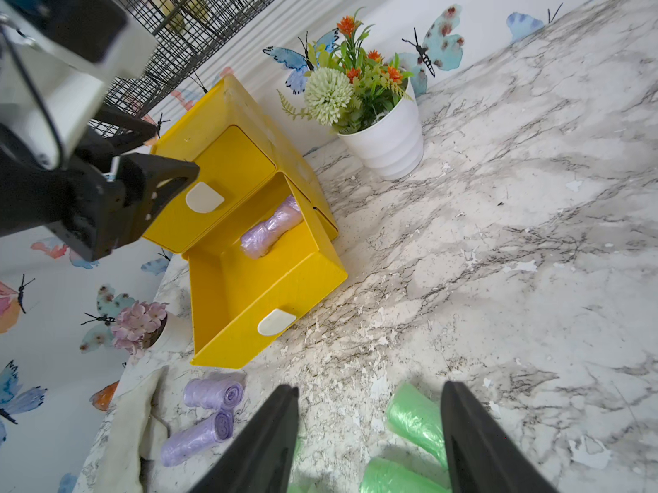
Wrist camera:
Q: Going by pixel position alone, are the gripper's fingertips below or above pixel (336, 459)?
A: Above.
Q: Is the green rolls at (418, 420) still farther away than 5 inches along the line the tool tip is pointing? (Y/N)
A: N.
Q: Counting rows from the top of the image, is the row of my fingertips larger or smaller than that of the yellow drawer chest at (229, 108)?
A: Larger.
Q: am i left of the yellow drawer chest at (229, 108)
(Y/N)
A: N.
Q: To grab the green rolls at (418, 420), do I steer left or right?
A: Right.
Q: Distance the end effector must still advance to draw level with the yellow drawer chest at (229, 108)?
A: Roughly 0.316 metres.
